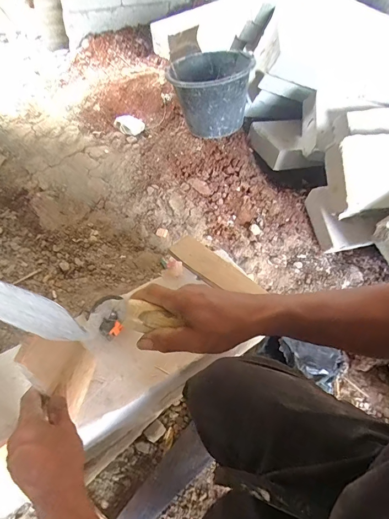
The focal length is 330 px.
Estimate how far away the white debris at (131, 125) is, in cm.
129.3
